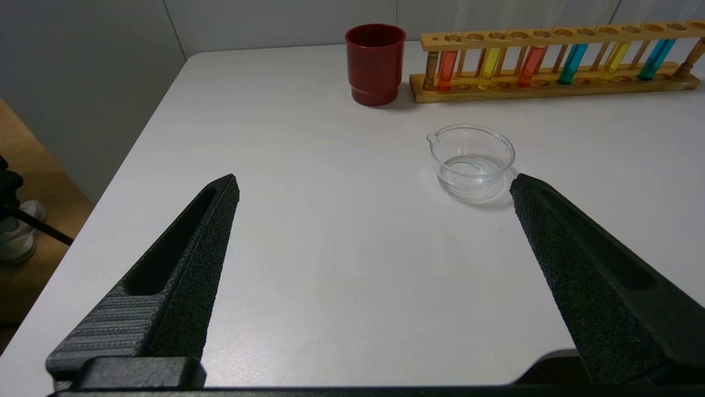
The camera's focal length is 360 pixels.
Does pixel x=640, y=201 appear closer to the camera than pixel x=637, y=364 in this picture? No.
Does pixel x=562, y=242 appear closer to the camera than pixel x=112, y=227 in this picture? Yes.
Does pixel x=228, y=321 appear closer to the camera than pixel x=35, y=262 in this picture? Yes.
How much is the distance from pixel x=228, y=321 to pixel x=35, y=262, in meters? Round it. About 1.52 m apart.
Depth estimate for pixel x=348, y=275, please. Report lengths in meters. Round it. 0.32 m or so.
